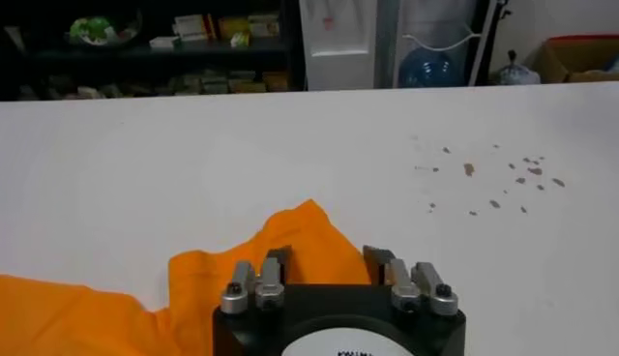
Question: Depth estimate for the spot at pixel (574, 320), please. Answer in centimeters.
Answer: 18.5 centimeters.

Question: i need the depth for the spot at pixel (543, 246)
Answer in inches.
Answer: 8.7 inches.

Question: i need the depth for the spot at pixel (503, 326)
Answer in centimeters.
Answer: 18.6 centimeters.

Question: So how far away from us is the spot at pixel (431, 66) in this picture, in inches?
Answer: 55.3 inches.

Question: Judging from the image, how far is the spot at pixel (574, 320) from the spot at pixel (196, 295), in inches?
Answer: 9.4 inches.

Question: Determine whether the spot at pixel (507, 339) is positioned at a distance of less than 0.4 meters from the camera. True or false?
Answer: True.

